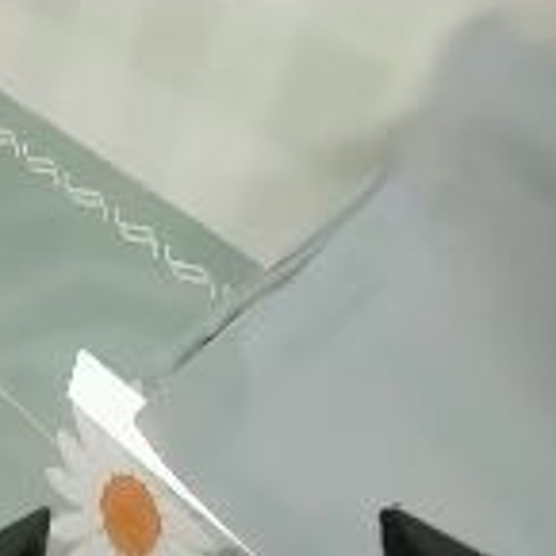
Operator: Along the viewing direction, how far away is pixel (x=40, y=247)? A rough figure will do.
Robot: It's 43 cm away.
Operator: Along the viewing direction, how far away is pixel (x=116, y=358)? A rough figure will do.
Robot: It's 40 cm away.
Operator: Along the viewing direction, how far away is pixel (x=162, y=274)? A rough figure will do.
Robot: It's 38 cm away.
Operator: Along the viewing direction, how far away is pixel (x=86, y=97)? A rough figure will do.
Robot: It's 41 cm away.
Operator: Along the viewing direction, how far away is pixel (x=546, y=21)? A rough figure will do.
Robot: It's 28 cm away.
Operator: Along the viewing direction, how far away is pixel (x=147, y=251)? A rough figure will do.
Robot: It's 39 cm away.
